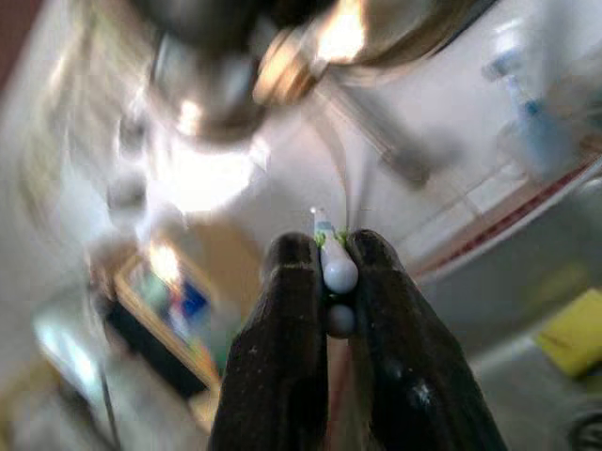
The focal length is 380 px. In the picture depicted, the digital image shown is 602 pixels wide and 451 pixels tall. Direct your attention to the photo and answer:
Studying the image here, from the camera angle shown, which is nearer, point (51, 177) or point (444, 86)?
point (444, 86)

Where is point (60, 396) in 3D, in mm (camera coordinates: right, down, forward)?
(-499, 353, 769)

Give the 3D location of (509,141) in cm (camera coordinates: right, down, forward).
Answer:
(26.5, -10.7, 48.3)

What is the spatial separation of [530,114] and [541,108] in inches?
0.48

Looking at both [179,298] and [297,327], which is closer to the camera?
[297,327]

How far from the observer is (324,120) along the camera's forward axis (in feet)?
1.856

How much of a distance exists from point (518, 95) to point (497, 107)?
0.028m

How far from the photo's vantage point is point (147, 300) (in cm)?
55.6

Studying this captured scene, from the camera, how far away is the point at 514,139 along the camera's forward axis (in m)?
0.461

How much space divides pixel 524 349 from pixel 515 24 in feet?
1.329

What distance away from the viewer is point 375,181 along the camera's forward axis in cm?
57.1

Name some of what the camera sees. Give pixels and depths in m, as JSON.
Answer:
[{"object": "thin white utensil", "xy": [335, 267], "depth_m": 0.082}]

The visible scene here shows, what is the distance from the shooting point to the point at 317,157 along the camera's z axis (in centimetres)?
58.9

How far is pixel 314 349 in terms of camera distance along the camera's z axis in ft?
0.204

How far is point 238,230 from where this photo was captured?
0.616 metres

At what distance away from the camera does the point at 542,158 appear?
0.447 meters

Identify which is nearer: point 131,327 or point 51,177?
point 131,327

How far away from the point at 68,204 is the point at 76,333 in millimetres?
296
